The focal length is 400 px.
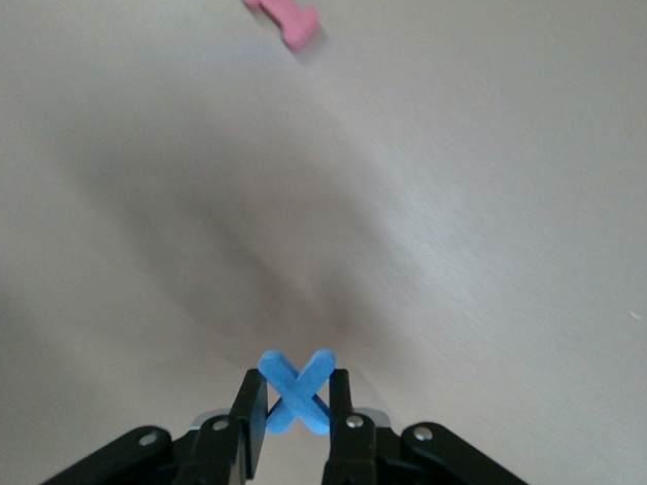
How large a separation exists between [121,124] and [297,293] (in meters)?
0.108

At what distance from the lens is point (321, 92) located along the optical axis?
0.171m

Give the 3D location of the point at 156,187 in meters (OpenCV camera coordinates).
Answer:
(-0.074, -0.024, 0.177)

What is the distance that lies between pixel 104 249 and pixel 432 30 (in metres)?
0.173

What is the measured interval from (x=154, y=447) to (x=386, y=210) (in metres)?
0.123

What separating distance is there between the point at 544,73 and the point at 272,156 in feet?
0.401

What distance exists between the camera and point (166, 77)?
0.172 m

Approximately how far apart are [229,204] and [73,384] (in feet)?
0.378

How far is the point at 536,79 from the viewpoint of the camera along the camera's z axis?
0.555 ft

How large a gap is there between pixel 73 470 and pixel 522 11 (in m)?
0.224

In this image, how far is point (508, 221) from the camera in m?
0.176

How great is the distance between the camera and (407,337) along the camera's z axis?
184 millimetres

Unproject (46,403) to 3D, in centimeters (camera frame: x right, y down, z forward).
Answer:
(-13.3, 7.7, 18.9)

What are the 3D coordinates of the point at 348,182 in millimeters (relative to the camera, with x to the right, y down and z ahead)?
(11, -26, 175)

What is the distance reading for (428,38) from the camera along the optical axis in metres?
0.168

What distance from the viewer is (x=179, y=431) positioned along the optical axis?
191 millimetres

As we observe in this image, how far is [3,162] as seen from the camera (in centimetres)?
17.6

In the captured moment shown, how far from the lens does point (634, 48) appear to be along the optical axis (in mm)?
169
